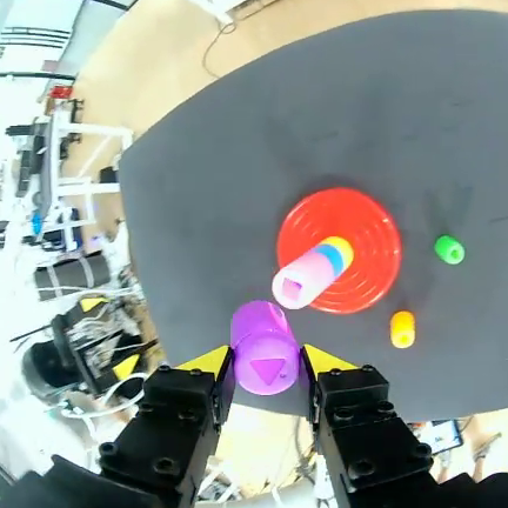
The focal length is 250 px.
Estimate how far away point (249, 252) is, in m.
0.406
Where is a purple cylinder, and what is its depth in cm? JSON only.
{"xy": [261, 340], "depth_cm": 10.4}
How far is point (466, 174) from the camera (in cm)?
23.5
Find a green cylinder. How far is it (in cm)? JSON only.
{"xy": [449, 249], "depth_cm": 22.6}
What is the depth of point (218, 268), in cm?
44.5
